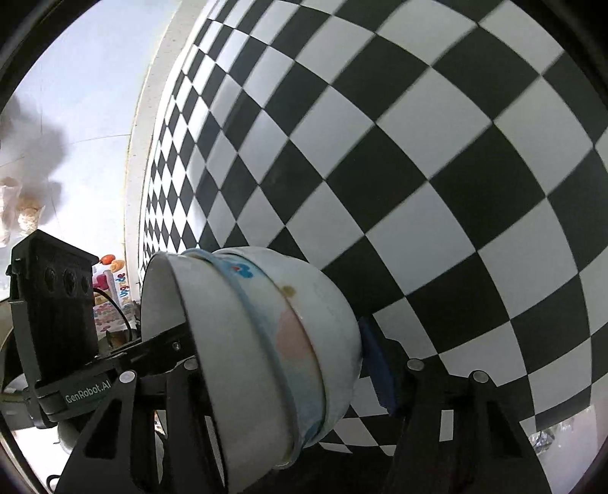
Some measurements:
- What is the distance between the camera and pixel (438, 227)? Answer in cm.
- approximately 9.2 centimeters
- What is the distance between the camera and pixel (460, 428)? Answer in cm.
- approximately 4.8 centimeters
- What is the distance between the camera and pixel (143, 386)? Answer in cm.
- approximately 6.1 centimeters
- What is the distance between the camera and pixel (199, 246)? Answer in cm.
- approximately 25.6 centimeters
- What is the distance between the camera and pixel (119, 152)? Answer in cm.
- approximately 31.1 centimeters
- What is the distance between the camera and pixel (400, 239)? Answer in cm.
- approximately 10.6 centimeters
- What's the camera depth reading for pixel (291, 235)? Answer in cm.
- approximately 15.3 centimeters
